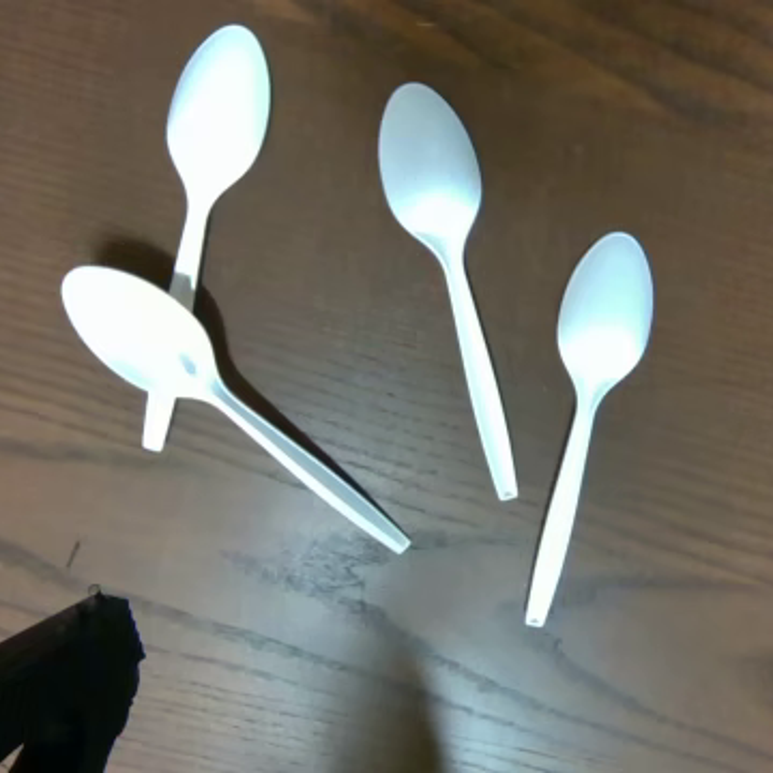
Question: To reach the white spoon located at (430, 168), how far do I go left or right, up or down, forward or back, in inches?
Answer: 0.4 inches left; 1.2 inches up; 8.1 inches forward

